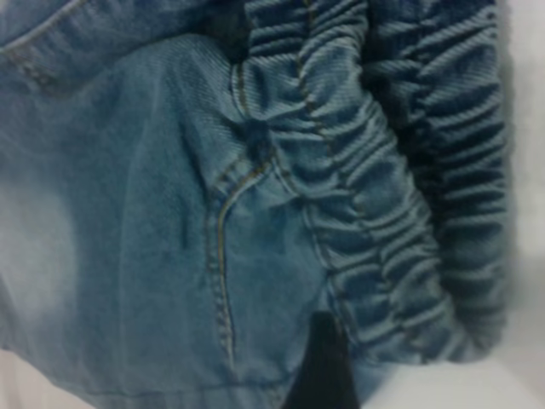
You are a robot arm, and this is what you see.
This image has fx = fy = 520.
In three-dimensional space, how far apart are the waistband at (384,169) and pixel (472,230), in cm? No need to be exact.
3 cm
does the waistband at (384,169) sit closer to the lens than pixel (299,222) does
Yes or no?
yes
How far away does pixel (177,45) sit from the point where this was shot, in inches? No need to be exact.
7 in
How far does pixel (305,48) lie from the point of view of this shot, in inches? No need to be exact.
6 in
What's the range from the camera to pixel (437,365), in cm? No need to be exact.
16 cm
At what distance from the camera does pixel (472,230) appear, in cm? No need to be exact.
13 cm
